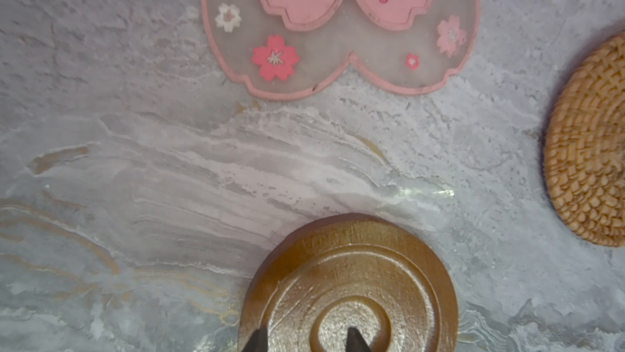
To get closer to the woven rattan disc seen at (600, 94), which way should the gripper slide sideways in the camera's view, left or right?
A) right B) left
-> A
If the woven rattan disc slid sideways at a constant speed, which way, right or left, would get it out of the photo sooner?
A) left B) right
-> B
